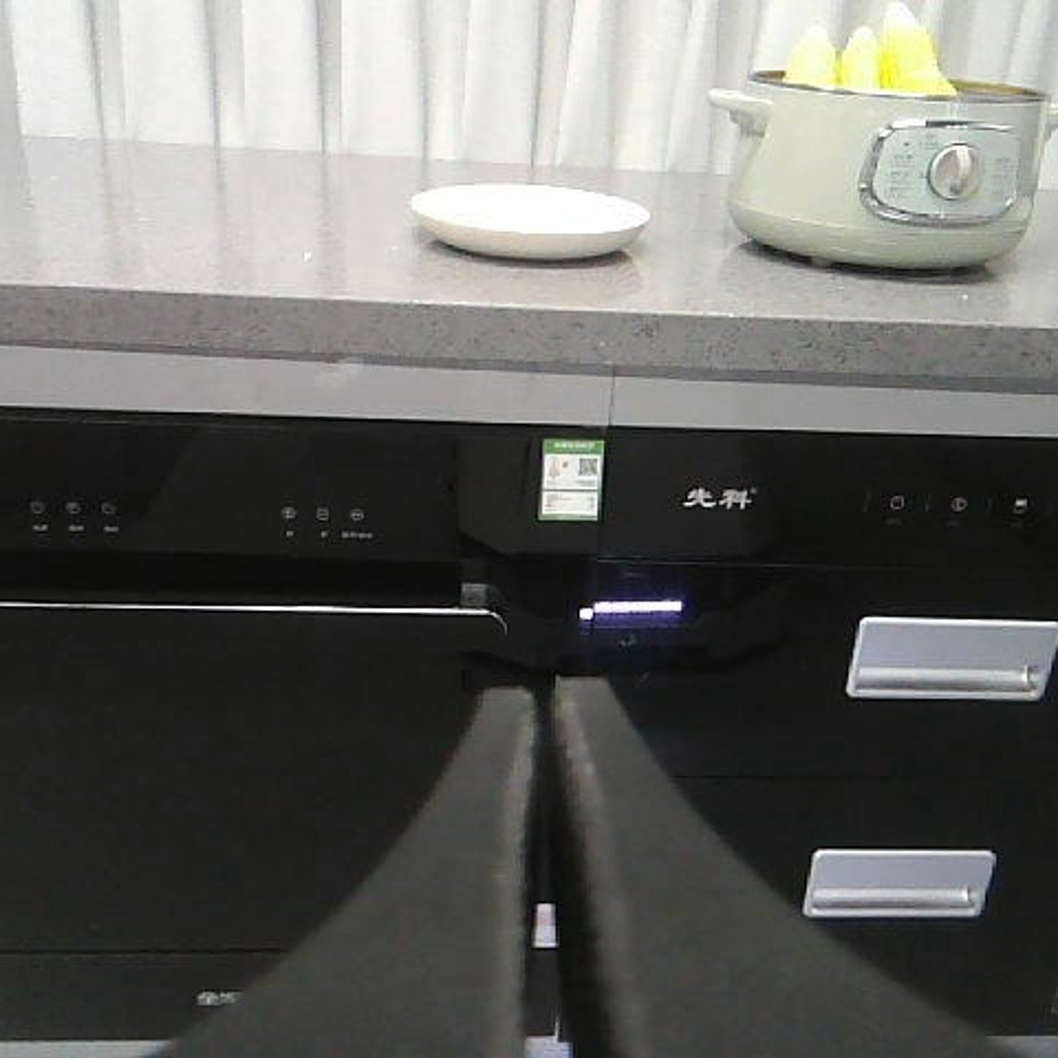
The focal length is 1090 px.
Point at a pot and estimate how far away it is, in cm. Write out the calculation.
Location: (858, 177)
Edges: (735, 163), (1037, 180)
Size in the image = √((1037 - 735)² + (180 - 163)²) = 302 px
True size ≈ 22.8 cm
Distance = focal length · true size / size in the image = 1090 · 22.8 / 302 = 82.3 cm
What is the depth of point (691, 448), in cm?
78.8
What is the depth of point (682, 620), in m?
0.850
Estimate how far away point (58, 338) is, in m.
0.726
